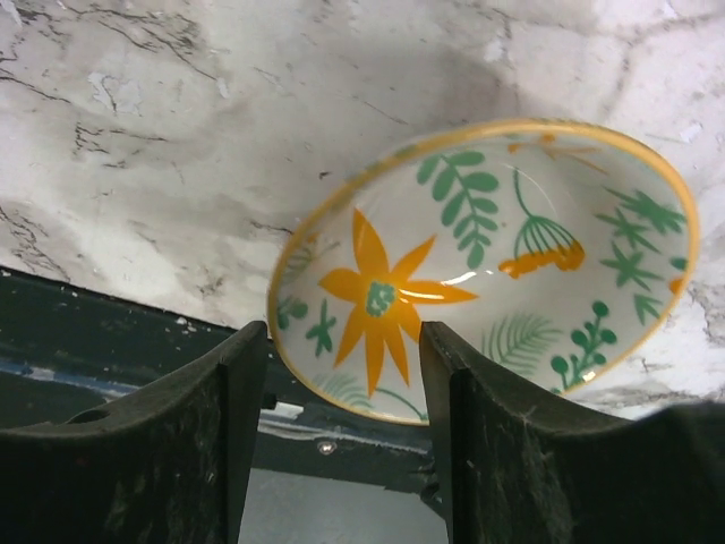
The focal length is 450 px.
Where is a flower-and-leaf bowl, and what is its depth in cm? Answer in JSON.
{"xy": [487, 260], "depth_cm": 17.7}
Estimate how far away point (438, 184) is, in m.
0.152
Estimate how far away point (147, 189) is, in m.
0.155
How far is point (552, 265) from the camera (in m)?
0.168
